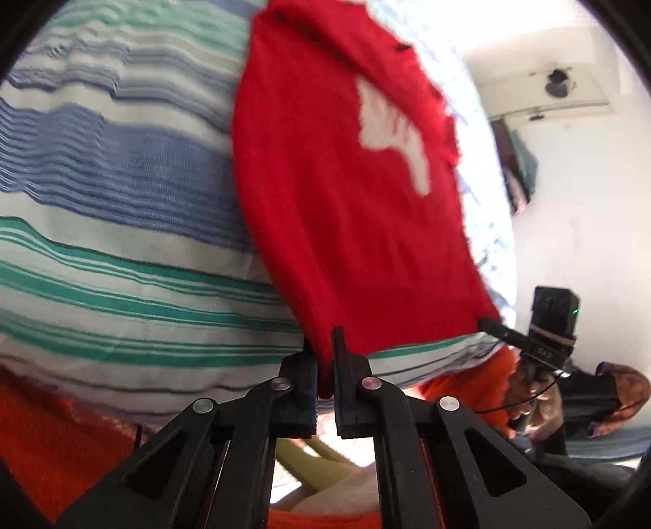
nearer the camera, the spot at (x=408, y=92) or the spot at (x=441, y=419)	the spot at (x=441, y=419)
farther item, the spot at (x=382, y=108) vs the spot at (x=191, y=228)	the spot at (x=382, y=108)
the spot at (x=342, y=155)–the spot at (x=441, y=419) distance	20.6 cm
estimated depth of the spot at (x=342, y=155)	20.4 cm
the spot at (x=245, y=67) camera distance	13.6 cm
